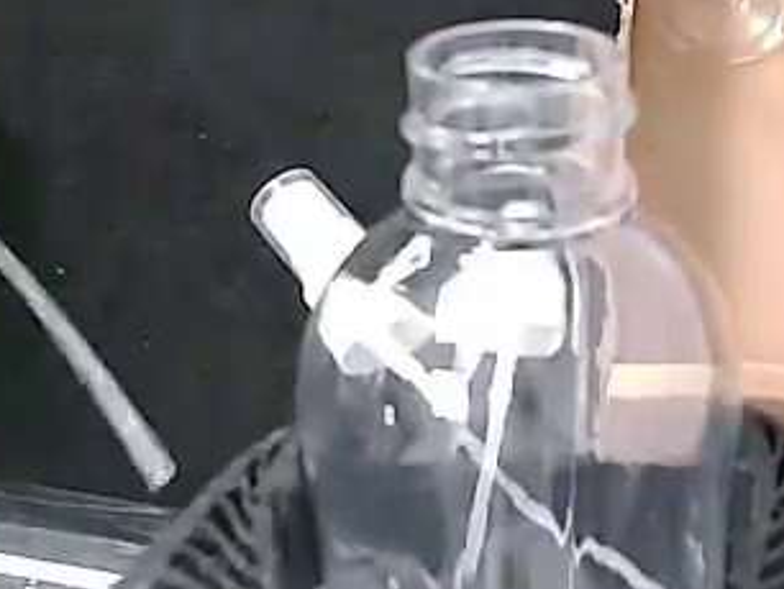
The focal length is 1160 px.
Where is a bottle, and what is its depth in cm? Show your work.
Location: (518, 416)
Edges: (306, 468), (728, 468)
Apparent size = 728 − 306 = 422 px
Physical size ≈ 4.3 cm
Distance = focal length × physical size / apparent size = 1160 × 4.3 / 422 = 11.8 cm
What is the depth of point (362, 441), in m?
0.112
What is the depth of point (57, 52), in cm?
28.1
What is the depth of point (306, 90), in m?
0.277
